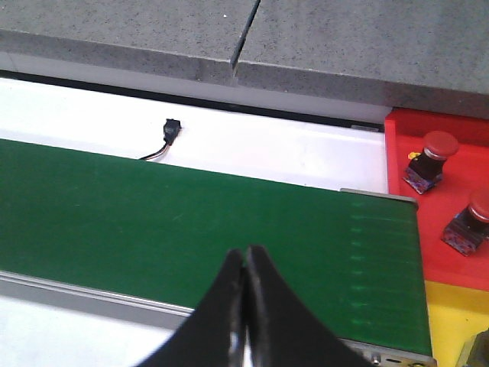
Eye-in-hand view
Can you tell how far the red button located at x=440, y=143 is from the camera?
=> 42.9 cm
the 3d offset from hand to the yellow tray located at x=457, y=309 in hand frame
=> right 21.3 cm, down 19.1 cm and forward 21.5 cm
Is the red button located at x=440, y=143 rightward of where the gripper currently is?
=> yes
